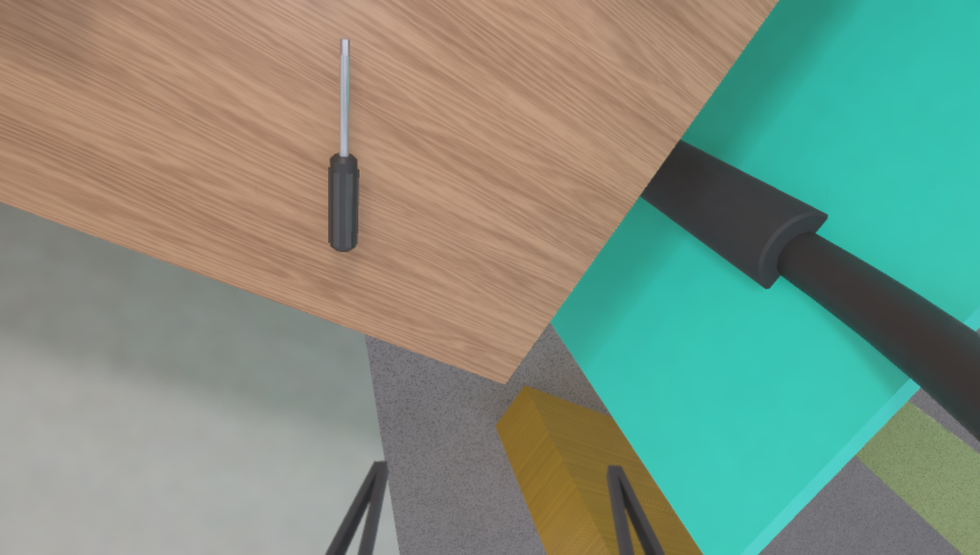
How far forward, along the gripper's axis, is the screwdriver from the tips of the jaws? (Unit: centimetres) Number only.
29.3
Does reaching the screwdriver mean moving the hand left or right?
left
Tell me which way, left or right, the TCP should go for the point at x=139, y=5.
left
how much distance between gripper fingers and the point at x=218, y=226
(Unit: centimetres) Number only.
35.9
How far is it, along the gripper's heading, from the fingertips to the point at x=505, y=21? (Unit: centimetres) Number only.
35.2
